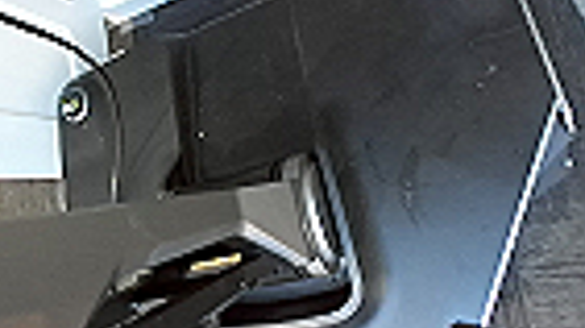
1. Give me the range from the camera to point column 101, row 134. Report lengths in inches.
21.4 inches
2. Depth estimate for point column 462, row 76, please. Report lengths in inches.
15.3 inches
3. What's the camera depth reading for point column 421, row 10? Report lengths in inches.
16.1 inches
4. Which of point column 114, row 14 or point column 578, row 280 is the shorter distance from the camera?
point column 578, row 280
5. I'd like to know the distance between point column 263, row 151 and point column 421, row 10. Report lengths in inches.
9.8 inches
